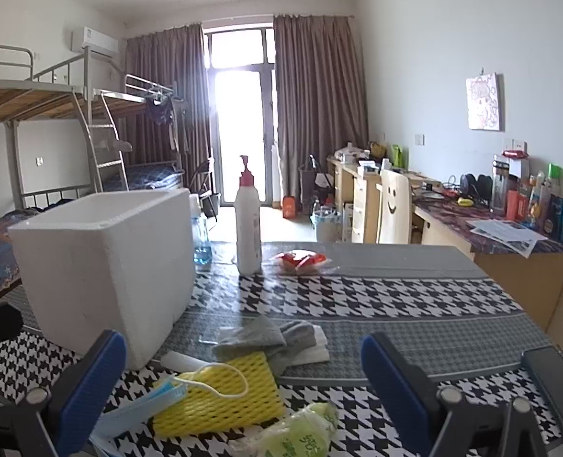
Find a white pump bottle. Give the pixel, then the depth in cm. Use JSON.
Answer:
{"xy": [247, 230], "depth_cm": 46.1}

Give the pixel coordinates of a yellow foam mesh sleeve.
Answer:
(219, 395)

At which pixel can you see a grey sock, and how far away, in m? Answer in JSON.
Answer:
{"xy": [261, 339], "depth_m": 0.265}

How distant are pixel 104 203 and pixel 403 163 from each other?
2540mm

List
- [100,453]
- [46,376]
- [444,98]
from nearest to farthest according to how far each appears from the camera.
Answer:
[100,453] → [46,376] → [444,98]

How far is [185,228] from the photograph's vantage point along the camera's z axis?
0.358 metres

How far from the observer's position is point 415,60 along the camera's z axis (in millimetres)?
1880

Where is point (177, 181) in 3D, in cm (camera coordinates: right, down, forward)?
(-130.0, -61.2, 353.4)

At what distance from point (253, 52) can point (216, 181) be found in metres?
1.914

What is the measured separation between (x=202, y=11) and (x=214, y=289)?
4206 mm

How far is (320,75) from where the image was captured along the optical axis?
340.3cm

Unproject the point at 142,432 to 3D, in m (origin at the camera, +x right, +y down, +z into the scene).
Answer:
(-0.113, 0.173, 0.183)

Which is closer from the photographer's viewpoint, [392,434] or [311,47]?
[392,434]

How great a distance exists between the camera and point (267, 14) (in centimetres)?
315.5

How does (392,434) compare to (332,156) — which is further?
(332,156)

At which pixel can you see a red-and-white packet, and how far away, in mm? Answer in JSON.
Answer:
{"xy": [302, 259], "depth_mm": 494}

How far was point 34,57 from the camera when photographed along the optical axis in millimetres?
1721

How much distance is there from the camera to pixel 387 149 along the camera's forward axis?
113.27 inches

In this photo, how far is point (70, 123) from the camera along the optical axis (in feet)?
8.170

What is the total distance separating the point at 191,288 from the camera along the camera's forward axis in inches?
15.35

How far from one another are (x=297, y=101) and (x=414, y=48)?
1.898m

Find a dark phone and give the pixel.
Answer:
[562, 398]
